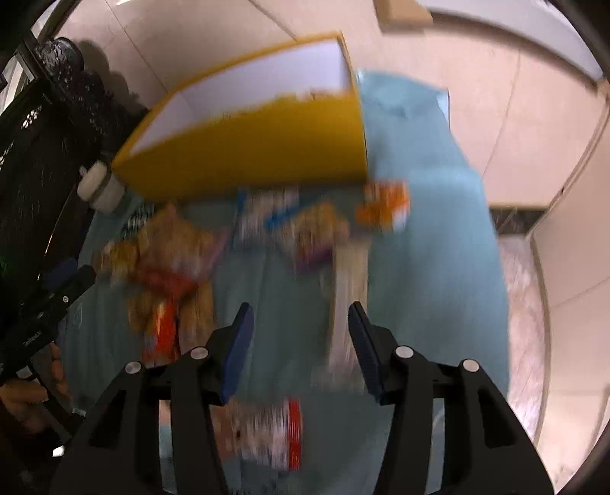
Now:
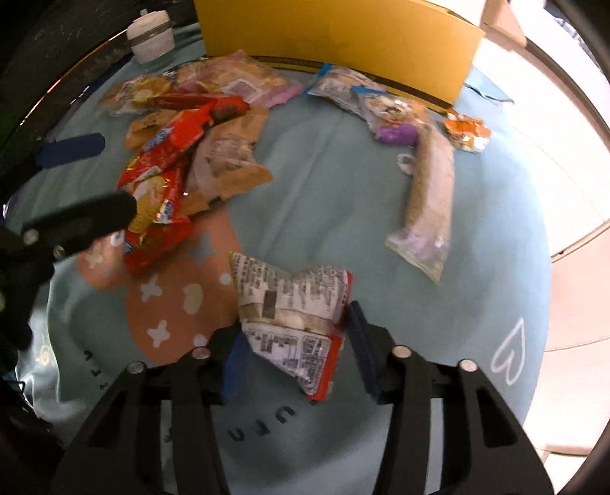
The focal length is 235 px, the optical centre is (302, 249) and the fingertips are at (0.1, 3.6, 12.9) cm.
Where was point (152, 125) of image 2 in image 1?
[141, 313]
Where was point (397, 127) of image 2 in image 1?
[309, 254]
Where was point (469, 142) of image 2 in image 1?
[386, 224]
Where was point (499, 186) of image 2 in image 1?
[426, 256]
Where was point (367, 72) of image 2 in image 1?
[275, 183]
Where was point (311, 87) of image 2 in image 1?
[235, 232]
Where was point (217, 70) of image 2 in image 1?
[162, 241]
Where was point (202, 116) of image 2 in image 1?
[169, 315]
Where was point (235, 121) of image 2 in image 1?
[192, 306]
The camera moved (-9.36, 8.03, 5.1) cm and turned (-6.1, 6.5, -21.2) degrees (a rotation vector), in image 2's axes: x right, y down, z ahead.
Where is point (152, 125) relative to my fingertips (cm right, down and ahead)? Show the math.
In image 1: (141, 313)
Lens distortion: too large to triangulate
Estimated depth ~ 15.0 cm
Right of the camera ~ -12.9 cm
Down from the camera ~ -10.6 cm
From the fingertips = (right, down, depth) - fingertips = (-12.9, -10.6, 15.0) - (0.1, 3.6, 12.9) = (-13.0, -14.2, 2.1) cm
Is that point where the fingertips would close? no
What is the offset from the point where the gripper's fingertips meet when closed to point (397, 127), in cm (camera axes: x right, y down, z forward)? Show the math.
In image 1: (309, 254)
Lens distortion: too large to triangulate
Estimated depth ~ 16.3 cm
Right of the camera ~ 7.8 cm
Down from the camera ~ -10.0 cm
From the fingertips = (right, down, depth) - fingertips = (7.8, -10.0, 16.3) - (0.1, 3.6, 12.9) = (7.7, -13.6, 3.4) cm
Is that point where the fingertips would close? no
